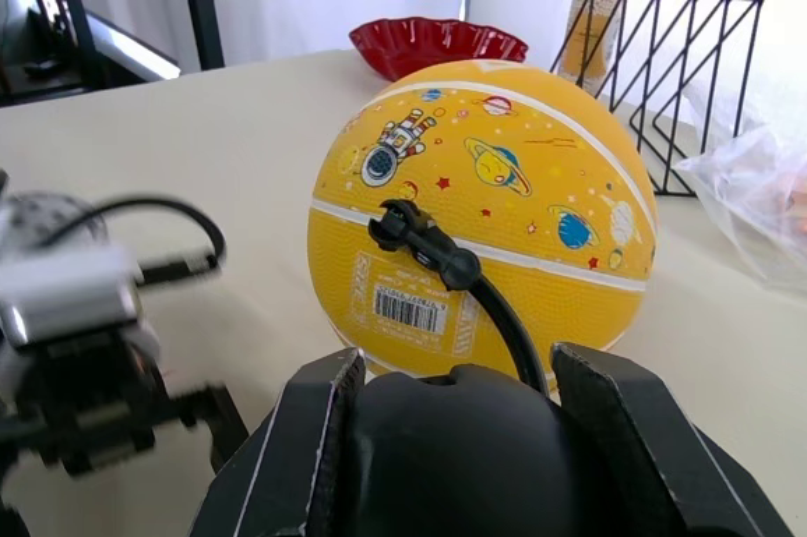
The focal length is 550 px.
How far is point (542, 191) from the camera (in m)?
0.210
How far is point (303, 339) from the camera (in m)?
0.336
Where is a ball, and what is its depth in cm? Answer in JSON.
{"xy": [524, 168], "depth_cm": 21.0}
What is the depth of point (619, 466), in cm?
6.9
